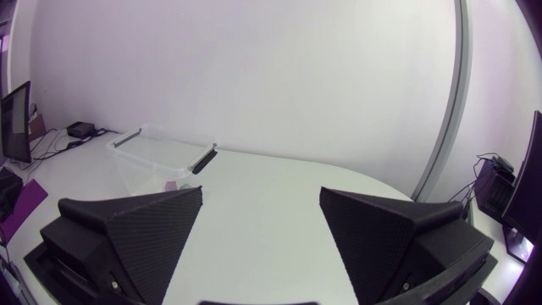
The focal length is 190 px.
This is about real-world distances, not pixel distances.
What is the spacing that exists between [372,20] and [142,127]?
0.865 metres

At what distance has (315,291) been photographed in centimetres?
28.9

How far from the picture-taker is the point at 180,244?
75mm

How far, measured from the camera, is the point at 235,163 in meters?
0.706

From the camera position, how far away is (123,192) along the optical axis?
47.8 cm

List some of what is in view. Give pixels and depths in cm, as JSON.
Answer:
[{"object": "container", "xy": [161, 152], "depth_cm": 55.1}]

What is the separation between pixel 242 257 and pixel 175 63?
2.318ft

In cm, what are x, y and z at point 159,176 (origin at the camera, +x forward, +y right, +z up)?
(38.6, -23.4, -7.7)

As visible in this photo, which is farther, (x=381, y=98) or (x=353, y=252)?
(x=381, y=98)

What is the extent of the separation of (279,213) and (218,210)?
16.5cm

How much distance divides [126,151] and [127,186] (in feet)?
0.341

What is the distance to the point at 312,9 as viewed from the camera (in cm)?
53.1

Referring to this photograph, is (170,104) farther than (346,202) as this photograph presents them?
Yes

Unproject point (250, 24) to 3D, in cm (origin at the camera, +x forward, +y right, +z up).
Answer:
(58.0, -4.5, 41.0)

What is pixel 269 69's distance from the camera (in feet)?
2.122

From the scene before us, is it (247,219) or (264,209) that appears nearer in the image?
(247,219)

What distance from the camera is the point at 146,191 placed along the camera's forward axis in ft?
1.422

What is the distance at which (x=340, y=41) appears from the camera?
56.9 centimetres
